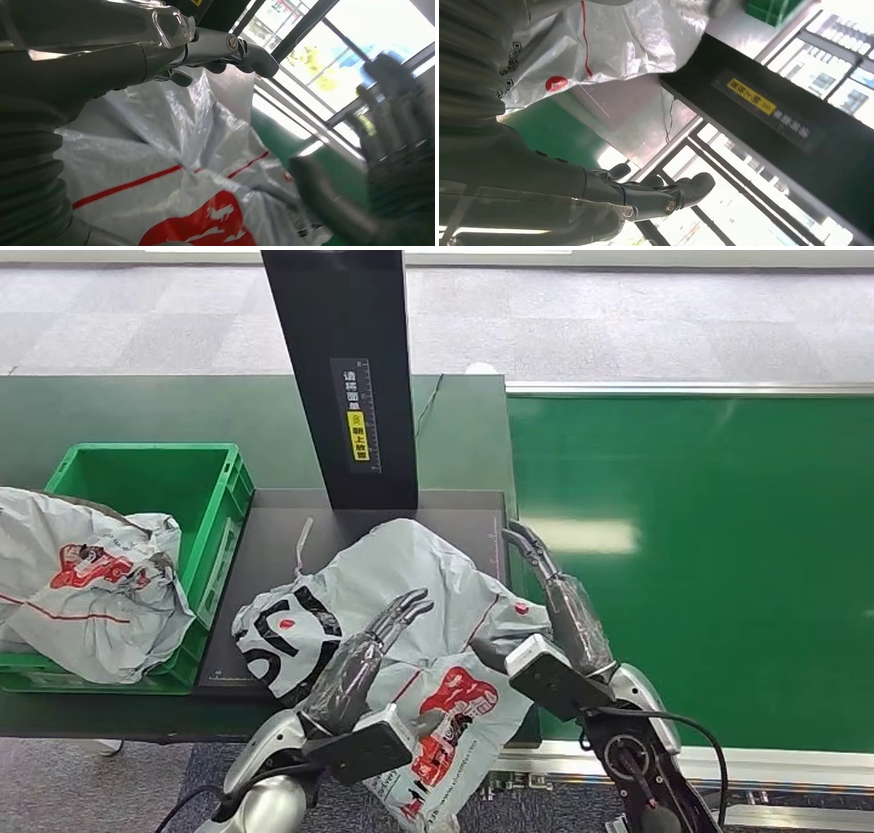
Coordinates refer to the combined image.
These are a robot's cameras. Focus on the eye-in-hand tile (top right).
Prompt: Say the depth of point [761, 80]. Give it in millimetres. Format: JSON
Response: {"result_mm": 374}

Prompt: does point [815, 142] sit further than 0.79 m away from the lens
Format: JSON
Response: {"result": false}

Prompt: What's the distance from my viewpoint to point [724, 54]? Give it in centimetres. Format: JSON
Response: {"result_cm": 41}

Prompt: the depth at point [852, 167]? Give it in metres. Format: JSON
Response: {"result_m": 0.30}

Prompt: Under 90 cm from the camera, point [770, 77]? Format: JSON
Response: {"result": true}

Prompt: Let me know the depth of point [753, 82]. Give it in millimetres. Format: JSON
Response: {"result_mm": 378}

